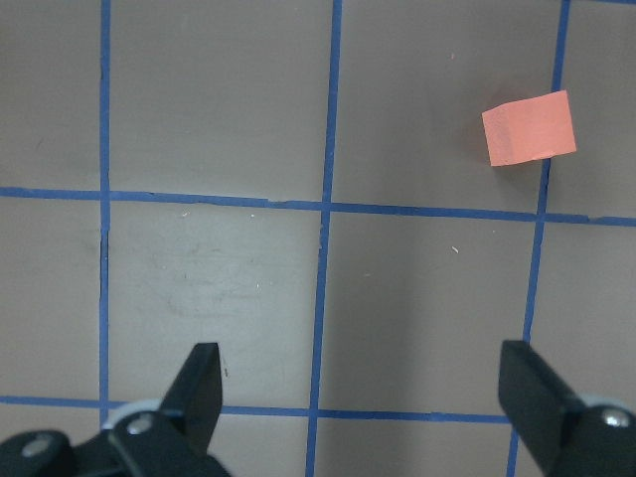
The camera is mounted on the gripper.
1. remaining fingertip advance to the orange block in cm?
31.6cm
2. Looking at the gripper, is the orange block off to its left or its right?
Right
